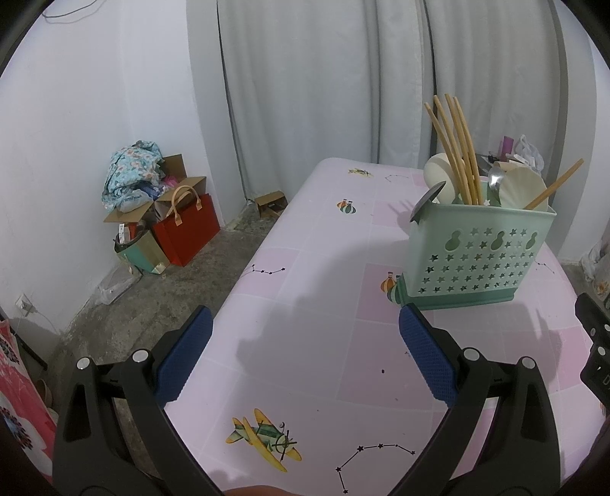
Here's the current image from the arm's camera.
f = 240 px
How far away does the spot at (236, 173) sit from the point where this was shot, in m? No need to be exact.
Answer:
1.36 m
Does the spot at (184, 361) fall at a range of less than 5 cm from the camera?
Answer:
No
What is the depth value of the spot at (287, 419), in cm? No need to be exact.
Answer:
17 cm
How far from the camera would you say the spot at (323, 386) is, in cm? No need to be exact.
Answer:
19 cm
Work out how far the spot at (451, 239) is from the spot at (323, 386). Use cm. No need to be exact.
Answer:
19 cm
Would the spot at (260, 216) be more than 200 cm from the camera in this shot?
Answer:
No
